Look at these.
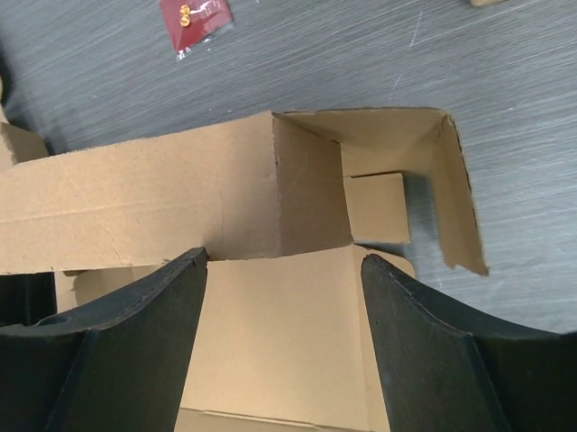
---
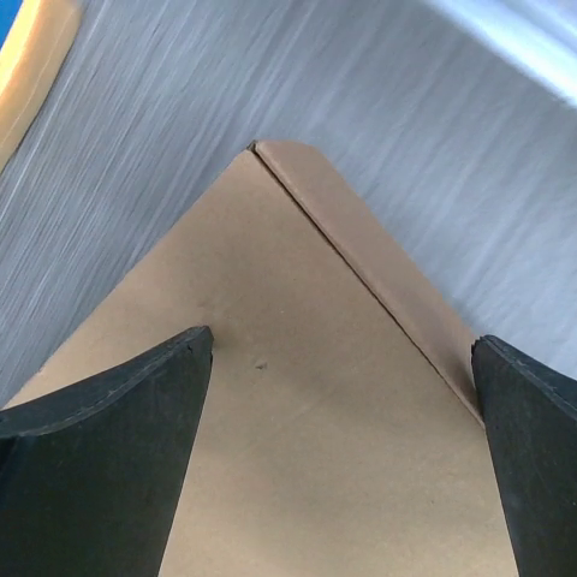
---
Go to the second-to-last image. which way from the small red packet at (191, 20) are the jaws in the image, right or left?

right

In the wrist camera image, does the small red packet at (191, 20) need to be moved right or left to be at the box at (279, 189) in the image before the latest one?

right

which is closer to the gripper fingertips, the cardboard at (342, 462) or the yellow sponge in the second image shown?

cardboard

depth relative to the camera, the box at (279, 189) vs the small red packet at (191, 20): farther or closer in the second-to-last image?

closer

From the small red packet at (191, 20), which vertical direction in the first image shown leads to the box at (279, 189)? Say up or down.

down

